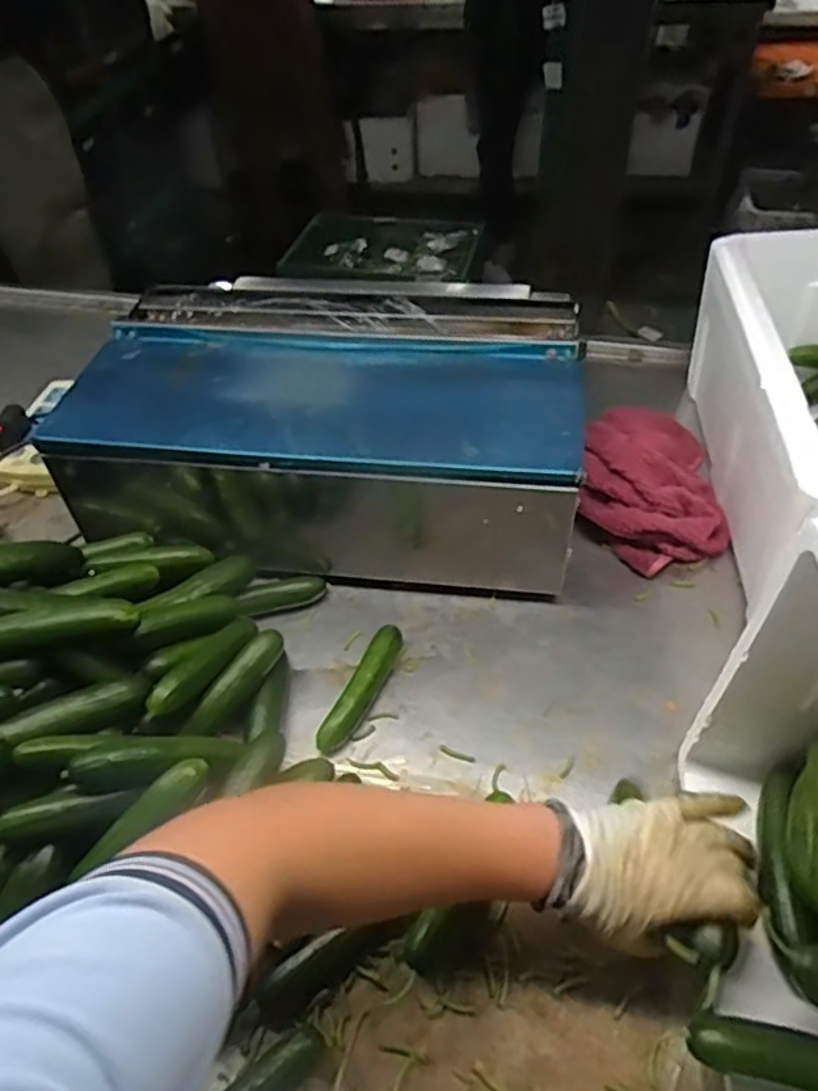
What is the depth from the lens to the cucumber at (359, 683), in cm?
65.4
